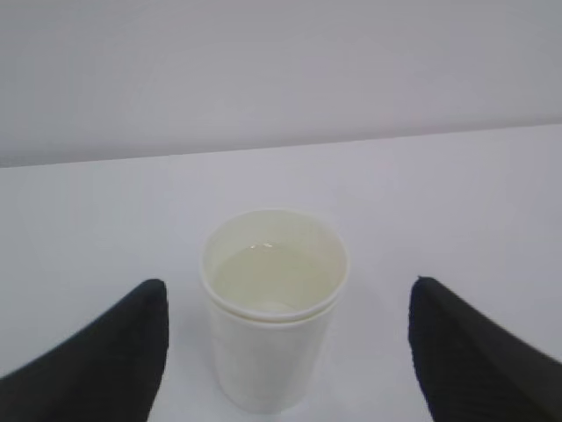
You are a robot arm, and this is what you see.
In terms of depth, which comes first from the camera: the point at (404, 301) or the point at (83, 14)? Reply in plain English.

Checking the point at (404, 301) against the point at (83, 14), the one with less depth is the point at (404, 301).

Work out how far the point at (26, 121) is from the point at (543, 343). Report lengths in inches. Reply in plain English.

In the real scene, the point at (26, 121) and the point at (543, 343) are separated by 17.3 inches, point to point.

Now find how far the point at (399, 126) is from the point at (83, 14). Report lengths in inches. Reply in plain English.

The Euclidean distance from the point at (83, 14) to the point at (399, 126) measures 13.8 inches.

Camera-to-point at (129, 209) range, in inches? Reply in plain English.

The range from the camera to the point at (129, 209) is 13.6 inches.

For the point at (26, 121) and the point at (543, 343), which is farther from the camera? Reply in plain English.

Of the point at (26, 121) and the point at (543, 343), the more remote from the camera is the point at (26, 121).

How far away does the point at (399, 126) sit from the point where this was shot, in inches? Reply in plain English.

Relative to the camera, the point at (399, 126) sits at a depth of 20.4 inches.

What distance separates the point at (365, 63) from the camera, in inches? Reply in plain English.

The image puts the point at (365, 63) at a depth of 17.9 inches.

